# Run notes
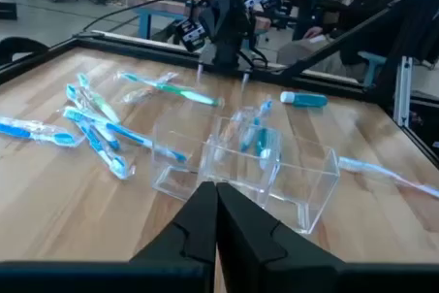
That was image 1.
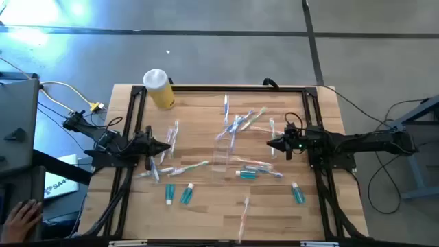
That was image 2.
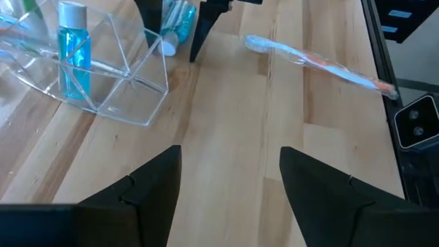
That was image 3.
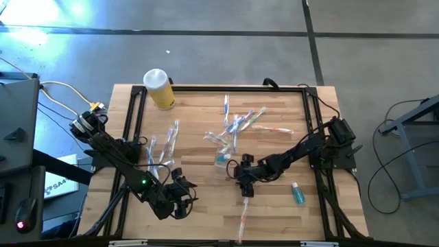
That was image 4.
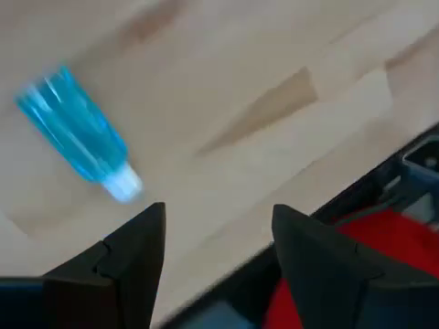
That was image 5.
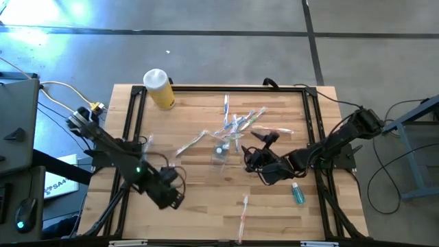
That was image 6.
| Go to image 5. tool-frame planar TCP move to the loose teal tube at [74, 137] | Left: 3 inches / up: 0 inches |
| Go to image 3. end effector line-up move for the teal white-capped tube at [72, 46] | Left: 5 inches / up: 2 inches |
